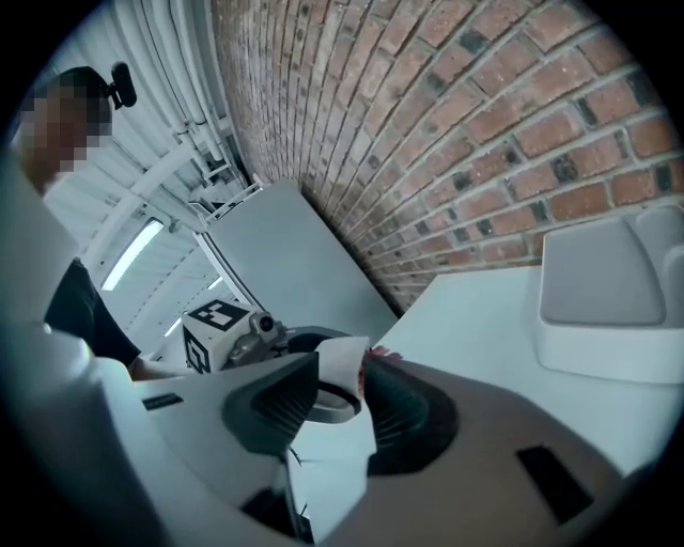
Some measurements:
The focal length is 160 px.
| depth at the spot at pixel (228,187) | 1649 millimeters. |
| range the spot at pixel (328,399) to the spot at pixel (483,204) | 407 millimeters. |
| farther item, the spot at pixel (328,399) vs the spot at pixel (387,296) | The spot at pixel (387,296). |
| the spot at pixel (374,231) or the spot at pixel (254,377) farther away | The spot at pixel (374,231). |
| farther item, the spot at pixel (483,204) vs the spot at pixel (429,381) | The spot at pixel (483,204). |
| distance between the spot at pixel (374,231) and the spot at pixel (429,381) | 622 millimeters. |
